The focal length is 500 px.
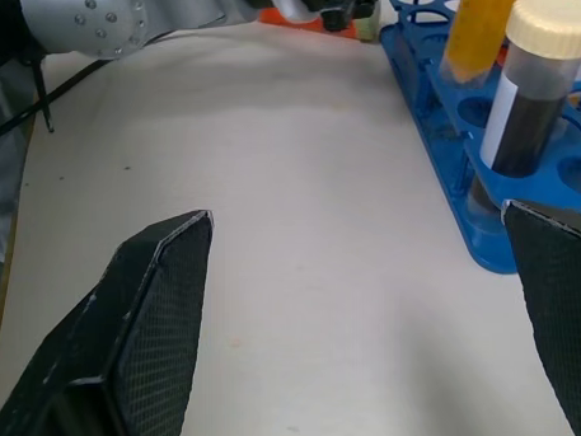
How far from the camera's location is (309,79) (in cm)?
35.5

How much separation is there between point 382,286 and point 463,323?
0.040m

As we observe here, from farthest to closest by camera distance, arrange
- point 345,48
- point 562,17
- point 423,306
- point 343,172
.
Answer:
point 345,48, point 343,172, point 423,306, point 562,17

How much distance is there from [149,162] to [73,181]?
0.145 ft

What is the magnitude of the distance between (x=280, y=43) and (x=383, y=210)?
0.185 meters

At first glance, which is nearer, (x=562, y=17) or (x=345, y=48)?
(x=562, y=17)

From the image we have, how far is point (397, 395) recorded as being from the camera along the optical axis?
20.4 cm

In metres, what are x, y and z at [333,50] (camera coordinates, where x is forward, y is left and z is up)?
(0.381, -0.033, 0.130)

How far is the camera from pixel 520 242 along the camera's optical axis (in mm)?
94

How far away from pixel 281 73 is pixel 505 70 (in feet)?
0.618

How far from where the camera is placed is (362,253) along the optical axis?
253mm

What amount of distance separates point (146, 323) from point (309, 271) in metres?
0.182

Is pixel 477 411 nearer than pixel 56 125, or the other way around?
pixel 477 411

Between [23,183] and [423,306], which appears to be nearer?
[423,306]

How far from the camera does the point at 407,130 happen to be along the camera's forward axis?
1.040 ft

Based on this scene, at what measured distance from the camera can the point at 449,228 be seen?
0.861 feet

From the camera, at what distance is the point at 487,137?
0.232m

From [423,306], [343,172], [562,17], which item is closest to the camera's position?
[562,17]

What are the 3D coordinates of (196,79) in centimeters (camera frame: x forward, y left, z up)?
(35.7, 6.7, 9.9)

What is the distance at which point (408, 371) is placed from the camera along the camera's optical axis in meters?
0.210

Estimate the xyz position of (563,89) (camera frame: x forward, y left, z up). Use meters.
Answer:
(0.200, -0.114, 0.053)

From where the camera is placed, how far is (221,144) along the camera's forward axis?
31.3 cm

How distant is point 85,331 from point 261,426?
151mm
